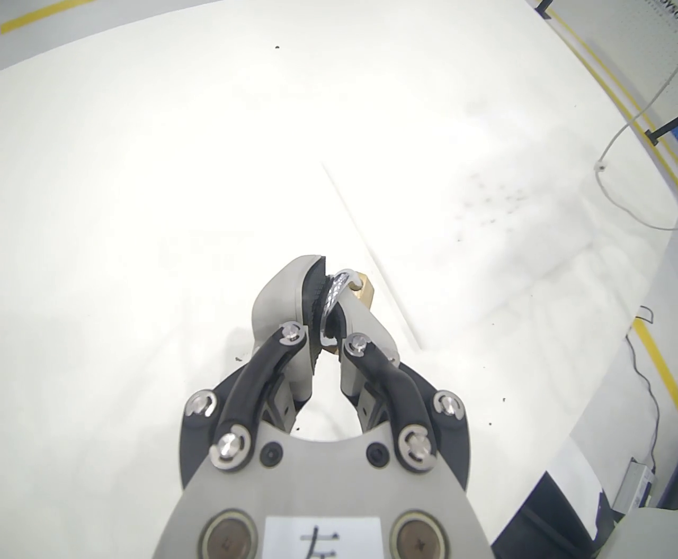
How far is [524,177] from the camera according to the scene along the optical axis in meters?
0.29

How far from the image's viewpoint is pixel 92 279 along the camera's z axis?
172 mm

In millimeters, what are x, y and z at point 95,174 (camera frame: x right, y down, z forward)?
(-184, -82, 187)

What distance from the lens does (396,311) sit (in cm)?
22.1

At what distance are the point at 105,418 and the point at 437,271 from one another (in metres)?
0.28

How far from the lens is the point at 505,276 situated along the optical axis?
25.5cm

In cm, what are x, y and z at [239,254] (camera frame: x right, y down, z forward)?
(-7.1, -2.0, 20.0)

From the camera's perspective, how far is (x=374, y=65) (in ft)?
0.92

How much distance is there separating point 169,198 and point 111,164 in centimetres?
5.5

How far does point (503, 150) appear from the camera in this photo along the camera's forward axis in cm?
29.5

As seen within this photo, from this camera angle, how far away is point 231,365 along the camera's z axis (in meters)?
0.18

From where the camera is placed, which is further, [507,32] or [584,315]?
[507,32]

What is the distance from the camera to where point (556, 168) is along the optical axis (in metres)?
0.31

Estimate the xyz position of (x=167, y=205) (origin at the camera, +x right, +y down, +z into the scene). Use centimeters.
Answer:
(-12.8, -5.9, 19.5)

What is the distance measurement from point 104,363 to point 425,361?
243 millimetres

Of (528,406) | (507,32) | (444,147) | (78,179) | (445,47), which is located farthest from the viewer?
(507,32)

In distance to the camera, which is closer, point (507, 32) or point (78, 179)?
point (78, 179)

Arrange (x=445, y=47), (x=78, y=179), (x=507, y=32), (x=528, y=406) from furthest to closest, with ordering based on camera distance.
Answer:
(x=507, y=32) → (x=445, y=47) → (x=528, y=406) → (x=78, y=179)

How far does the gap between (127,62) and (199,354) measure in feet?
0.90

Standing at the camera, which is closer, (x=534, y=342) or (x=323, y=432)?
(x=323, y=432)

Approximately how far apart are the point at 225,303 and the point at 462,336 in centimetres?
20.8

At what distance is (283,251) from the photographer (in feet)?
0.69

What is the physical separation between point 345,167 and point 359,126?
54 mm
